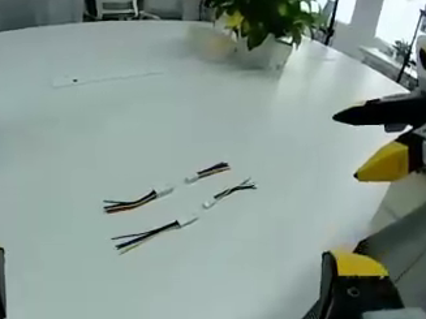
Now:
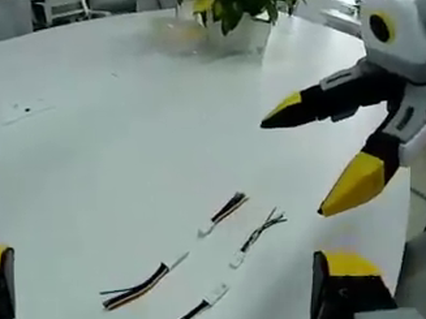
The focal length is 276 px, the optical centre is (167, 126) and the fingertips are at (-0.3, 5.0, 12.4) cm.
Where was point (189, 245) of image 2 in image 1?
[176, 184]
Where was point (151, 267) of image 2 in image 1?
[144, 192]
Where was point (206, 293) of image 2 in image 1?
[179, 217]
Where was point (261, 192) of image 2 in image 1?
[242, 164]
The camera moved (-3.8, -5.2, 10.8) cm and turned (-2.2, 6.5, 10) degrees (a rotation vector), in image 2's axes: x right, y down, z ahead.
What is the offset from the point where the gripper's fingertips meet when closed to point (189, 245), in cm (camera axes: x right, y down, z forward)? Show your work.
Match in image 1: (176, 184)
Lens distortion: too large to triangulate
Depth ≈ 25.1 cm
Right of the camera ≈ 2.2 cm
Down from the camera ≈ 11.6 cm
Offset = (right, down, depth) - fingertips = (2.2, 11.6, 25.1) - (-0.3, 5.0, 12.4) = (2.5, 6.6, 12.7) cm
Between the fingers? no
